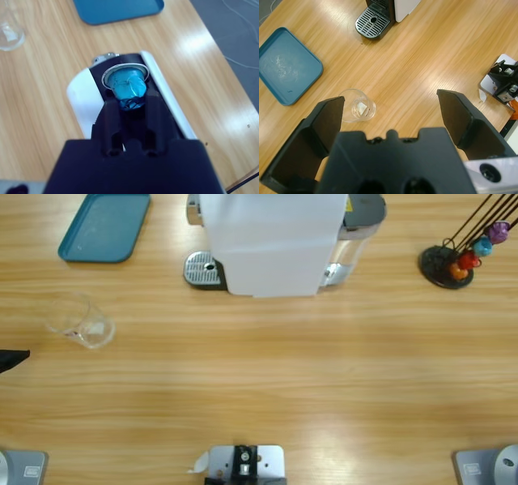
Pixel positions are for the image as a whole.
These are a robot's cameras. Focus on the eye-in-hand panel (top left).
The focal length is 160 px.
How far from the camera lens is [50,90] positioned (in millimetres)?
335

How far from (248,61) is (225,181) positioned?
1.566 meters

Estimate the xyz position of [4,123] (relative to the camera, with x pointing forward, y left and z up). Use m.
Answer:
(0.301, 0.237, -0.050)

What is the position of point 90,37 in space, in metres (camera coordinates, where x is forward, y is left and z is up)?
(0.389, 0.095, 0.143)

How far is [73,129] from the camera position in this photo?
32.0cm

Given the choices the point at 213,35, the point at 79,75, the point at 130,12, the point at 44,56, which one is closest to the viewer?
the point at 79,75

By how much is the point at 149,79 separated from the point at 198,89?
307 millimetres

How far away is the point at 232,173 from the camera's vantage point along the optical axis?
352 millimetres

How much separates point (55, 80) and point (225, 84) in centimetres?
42.7

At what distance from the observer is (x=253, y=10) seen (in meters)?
1.747

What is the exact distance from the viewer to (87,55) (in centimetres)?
37.4

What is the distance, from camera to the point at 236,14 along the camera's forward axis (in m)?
1.672

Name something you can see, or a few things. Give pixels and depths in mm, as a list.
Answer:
- teal capsule [126, 89]: 112 mm

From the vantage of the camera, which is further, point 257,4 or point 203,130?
point 257,4

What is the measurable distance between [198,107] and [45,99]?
34.8cm

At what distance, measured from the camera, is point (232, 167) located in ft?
1.172

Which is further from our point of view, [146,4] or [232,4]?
[232,4]

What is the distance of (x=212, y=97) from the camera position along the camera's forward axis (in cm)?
40.4
